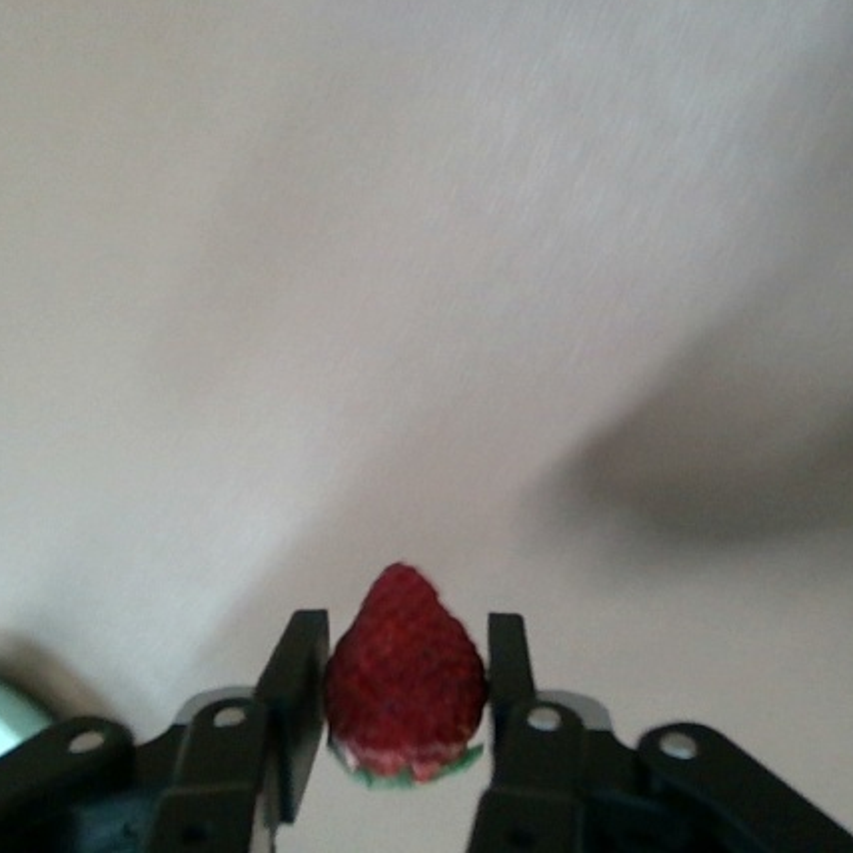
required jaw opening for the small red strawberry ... 2.9 cm
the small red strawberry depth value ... 13.3 cm
